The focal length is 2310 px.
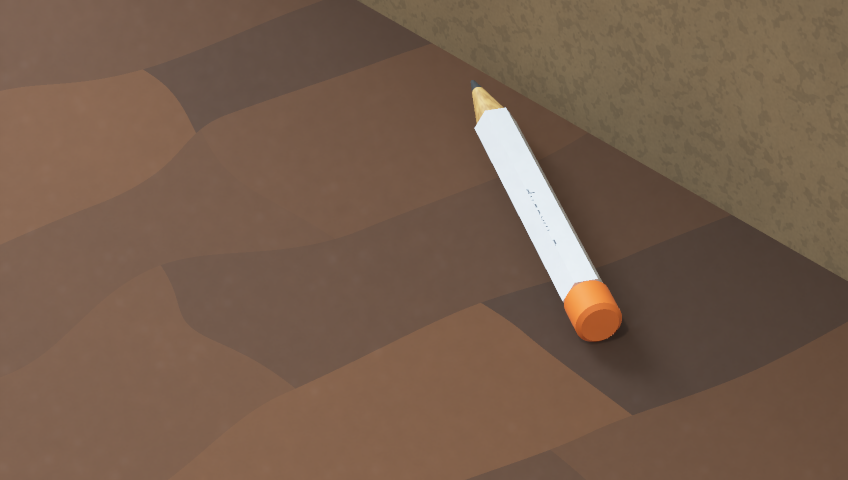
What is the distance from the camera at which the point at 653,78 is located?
1.788ft

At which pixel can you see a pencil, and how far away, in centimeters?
[545, 221], 52.5 centimeters

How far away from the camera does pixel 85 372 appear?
1.638ft

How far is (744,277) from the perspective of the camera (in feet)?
1.719

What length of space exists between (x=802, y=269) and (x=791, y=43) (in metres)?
0.054

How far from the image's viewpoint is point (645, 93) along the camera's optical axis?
1.803 ft

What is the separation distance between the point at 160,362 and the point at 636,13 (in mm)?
139

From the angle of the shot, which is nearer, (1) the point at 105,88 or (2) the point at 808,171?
(2) the point at 808,171

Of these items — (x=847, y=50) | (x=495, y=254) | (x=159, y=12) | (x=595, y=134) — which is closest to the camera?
(x=847, y=50)

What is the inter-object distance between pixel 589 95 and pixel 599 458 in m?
0.122

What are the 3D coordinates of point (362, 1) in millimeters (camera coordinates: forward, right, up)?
(624, -17, 64)

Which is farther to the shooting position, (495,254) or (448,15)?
(448,15)

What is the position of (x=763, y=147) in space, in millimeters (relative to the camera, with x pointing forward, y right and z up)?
(525, 77, 21)

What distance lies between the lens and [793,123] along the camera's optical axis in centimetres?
51.5

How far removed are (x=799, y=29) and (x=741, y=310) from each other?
0.209 ft

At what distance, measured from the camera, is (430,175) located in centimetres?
55.8

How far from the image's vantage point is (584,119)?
22.50 inches

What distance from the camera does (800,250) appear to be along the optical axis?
53.0cm
